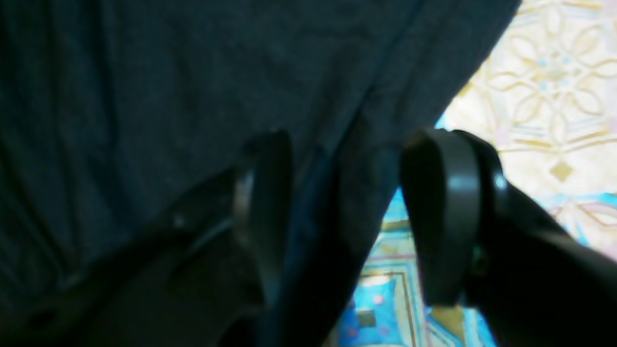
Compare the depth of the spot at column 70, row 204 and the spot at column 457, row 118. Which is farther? spot at column 70, row 204
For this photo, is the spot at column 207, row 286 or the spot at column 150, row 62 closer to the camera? spot at column 207, row 286
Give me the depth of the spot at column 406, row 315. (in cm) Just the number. 16.7
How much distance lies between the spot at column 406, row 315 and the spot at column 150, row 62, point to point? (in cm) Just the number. 14.6
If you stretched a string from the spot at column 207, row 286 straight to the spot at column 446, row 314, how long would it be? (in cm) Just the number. 11.5
